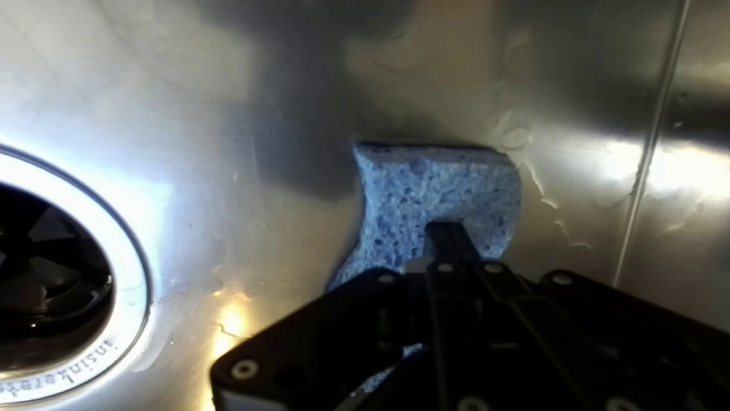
Prompt: camera to the blue sponge at (444, 189) distance pls
A. 164 mm
B. 359 mm
C. 34 mm
D. 75 mm
Response: A.

Prompt: Identify the one closer to the camera: the surface at (436, 289) or the surface at (462, 36).
A. the surface at (462, 36)
B. the surface at (436, 289)
Response: B.

Prompt: the depth at the steel sink at (256, 171)?
A. 108 mm
B. 73 mm
C. 158 mm
D. 50 mm
Response: C.

Prompt: Guess how far the surface at (449, 192) is from the lens.
A. 165 mm
B. 335 mm
Response: A.

Prompt: Please report the distance between the lens and the surface at (483, 64).
A. 76 mm
B. 158 mm
Response: B.

